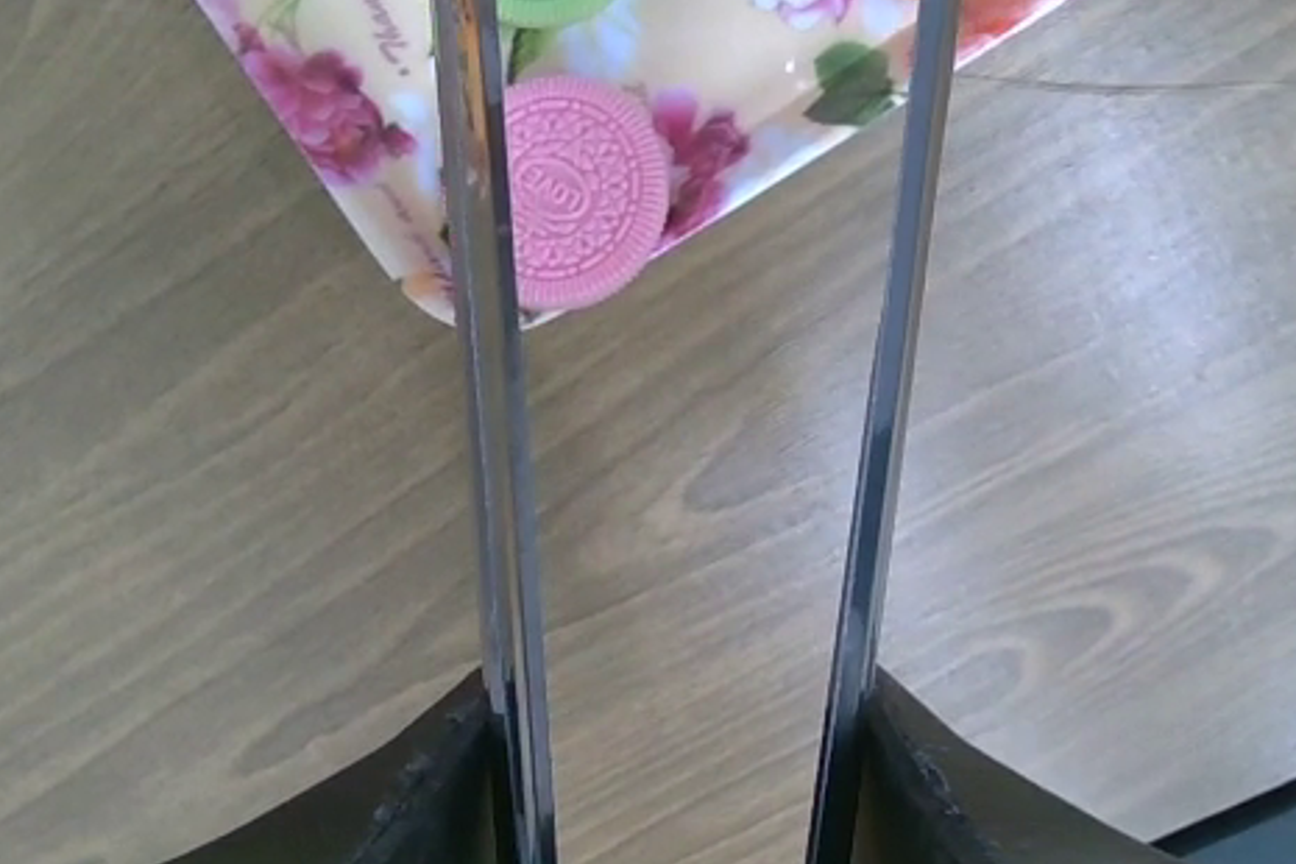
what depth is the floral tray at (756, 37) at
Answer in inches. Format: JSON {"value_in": 8.4}
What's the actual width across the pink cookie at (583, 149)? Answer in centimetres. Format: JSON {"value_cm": 3.0}
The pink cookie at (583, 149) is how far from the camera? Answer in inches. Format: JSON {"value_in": 8.2}
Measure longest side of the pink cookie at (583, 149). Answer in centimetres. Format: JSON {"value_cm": 4.3}
